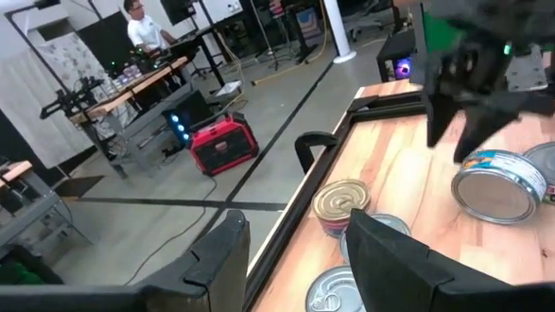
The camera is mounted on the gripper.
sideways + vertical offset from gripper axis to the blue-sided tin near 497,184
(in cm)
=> It's 23.6 centimetres to the right and 6.8 centimetres down in the gripper's frame.
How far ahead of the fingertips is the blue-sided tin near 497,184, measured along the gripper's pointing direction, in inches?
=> About 8.2 inches, forward only.
